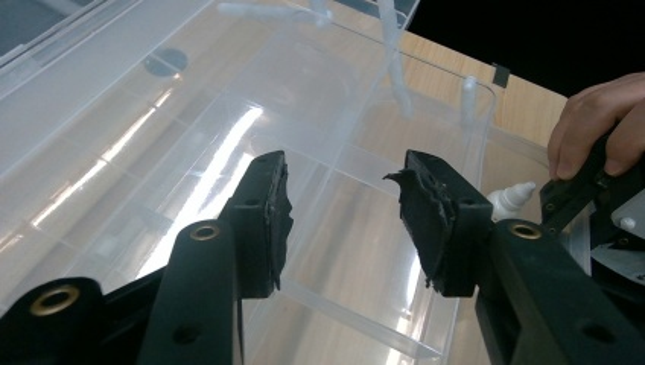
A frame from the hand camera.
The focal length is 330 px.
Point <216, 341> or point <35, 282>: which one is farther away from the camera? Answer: point <35, 282>
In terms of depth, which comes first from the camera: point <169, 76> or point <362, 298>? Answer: point <362, 298>
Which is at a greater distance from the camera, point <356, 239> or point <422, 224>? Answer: point <356, 239>
